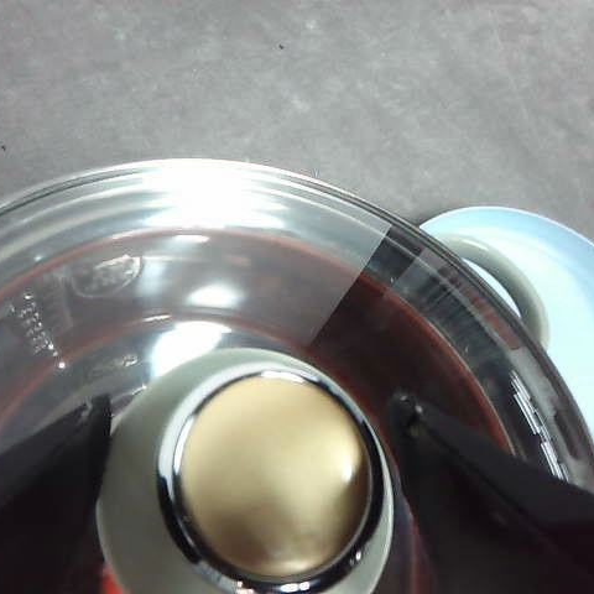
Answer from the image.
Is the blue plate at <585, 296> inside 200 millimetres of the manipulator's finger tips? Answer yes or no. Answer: No
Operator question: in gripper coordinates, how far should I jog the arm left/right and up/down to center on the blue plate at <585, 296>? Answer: Right by 238 millimetres and down by 68 millimetres
